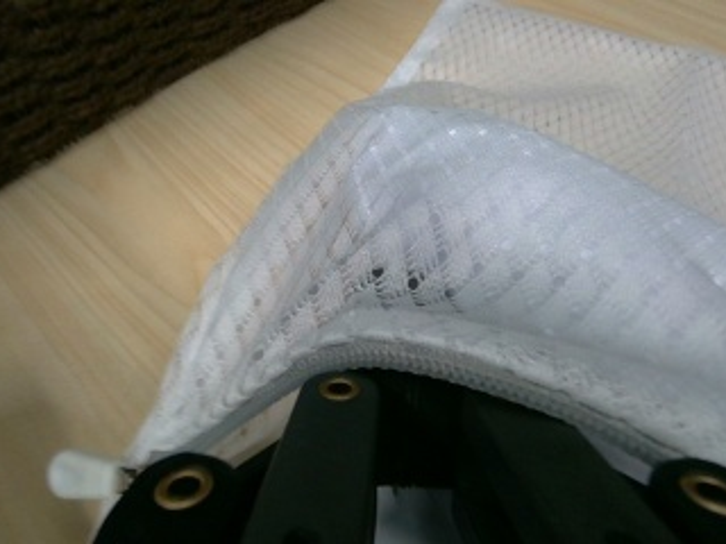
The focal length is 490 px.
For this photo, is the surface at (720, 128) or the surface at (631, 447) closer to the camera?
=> surface at (631, 447)
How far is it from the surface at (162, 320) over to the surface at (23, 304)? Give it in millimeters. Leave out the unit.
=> 57
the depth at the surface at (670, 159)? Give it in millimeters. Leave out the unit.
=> 213
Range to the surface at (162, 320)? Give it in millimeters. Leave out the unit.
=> 181
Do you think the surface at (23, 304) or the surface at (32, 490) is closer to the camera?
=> surface at (32, 490)
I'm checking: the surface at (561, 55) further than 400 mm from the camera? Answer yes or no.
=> no
